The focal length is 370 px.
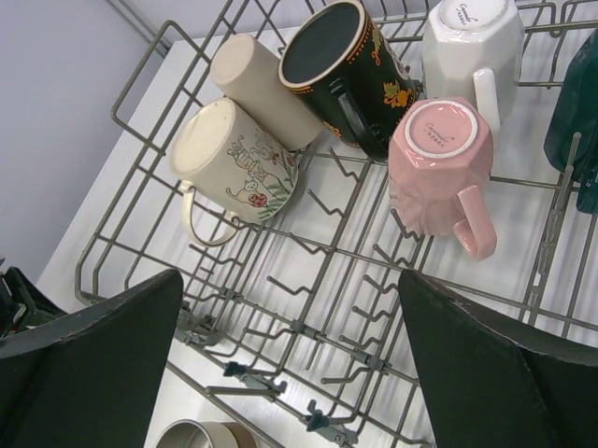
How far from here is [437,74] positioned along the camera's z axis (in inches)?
12.02

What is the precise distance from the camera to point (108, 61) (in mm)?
776

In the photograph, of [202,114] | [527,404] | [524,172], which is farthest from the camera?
[202,114]

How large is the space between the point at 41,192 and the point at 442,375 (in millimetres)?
842

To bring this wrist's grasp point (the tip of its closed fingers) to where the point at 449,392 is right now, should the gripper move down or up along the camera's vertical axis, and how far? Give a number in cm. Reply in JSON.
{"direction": "down", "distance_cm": 2.6}

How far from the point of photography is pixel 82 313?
0.10 metres

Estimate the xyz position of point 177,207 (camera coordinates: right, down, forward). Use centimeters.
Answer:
(-19.4, -3.1, 58.6)

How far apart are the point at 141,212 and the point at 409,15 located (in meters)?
0.51

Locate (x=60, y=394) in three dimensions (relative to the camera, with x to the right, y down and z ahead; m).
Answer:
(-0.048, 0.033, 0.072)

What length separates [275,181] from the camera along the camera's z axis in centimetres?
40.8

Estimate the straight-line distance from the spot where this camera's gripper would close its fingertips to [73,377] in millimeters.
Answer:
86

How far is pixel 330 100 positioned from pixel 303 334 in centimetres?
23.0

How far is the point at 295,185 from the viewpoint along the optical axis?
1.577 ft

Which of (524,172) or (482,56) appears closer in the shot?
(482,56)

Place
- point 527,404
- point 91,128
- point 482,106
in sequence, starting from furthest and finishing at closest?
point 91,128 → point 482,106 → point 527,404

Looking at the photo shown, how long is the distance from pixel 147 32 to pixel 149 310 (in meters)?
0.89

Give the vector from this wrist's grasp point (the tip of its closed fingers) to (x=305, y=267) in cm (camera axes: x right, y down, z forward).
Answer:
(1.1, 2.6, 26.8)

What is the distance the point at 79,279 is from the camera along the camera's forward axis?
37.7 centimetres

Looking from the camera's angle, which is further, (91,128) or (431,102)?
(91,128)

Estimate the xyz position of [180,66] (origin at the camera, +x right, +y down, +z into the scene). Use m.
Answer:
(-0.247, -0.336, 0.760)

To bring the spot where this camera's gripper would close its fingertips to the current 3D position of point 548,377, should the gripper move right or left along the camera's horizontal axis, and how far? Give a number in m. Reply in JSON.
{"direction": "right", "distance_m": 0.047}

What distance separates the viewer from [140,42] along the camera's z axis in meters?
0.82

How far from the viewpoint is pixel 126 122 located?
82.8 cm

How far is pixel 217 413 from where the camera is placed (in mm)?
412

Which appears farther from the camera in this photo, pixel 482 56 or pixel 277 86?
pixel 277 86

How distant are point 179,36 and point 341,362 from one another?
775mm

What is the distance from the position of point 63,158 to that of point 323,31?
2.107 ft
